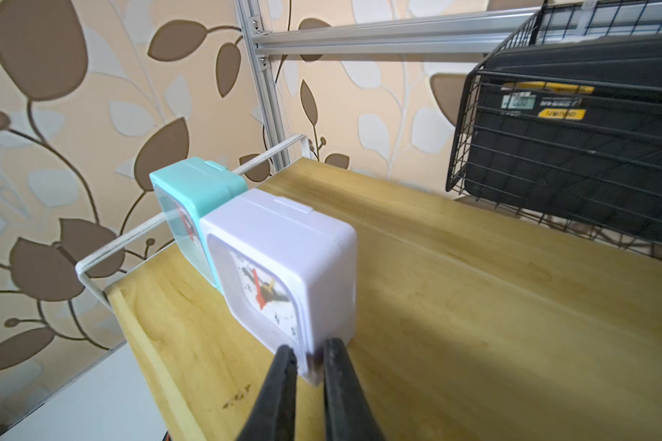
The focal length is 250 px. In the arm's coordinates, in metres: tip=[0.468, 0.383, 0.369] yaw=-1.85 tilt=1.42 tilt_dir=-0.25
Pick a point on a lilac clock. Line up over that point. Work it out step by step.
Lilac clock: pixel (290, 243)
Going straight down, the gripper lands at: (307, 359)
Gap right in the image ≈ 0.000 m
Gap up in the image ≈ 0.019 m
Image right, in the arm's axes = (cos(yaw), sin(yaw)) = (cos(-1.85), sin(-1.85)) = (-0.276, -0.961)
Image up, in the arm's axes = (-sin(yaw), cos(yaw)) = (0.961, -0.276)
Move = gap right * image right + gap up * image up = 0.000 * (-0.276, -0.961) + 0.019 * (0.961, -0.276) = (0.018, -0.005) m
Goal = tip + move = (0.468, 0.383) + (0.018, -0.005) = (0.486, 0.378) m
Distance to move = sqrt(0.018^2 + (-0.005)^2) = 0.019 m
Already lined up (within 0.02 m)? 0.019 < 0.02, so yes
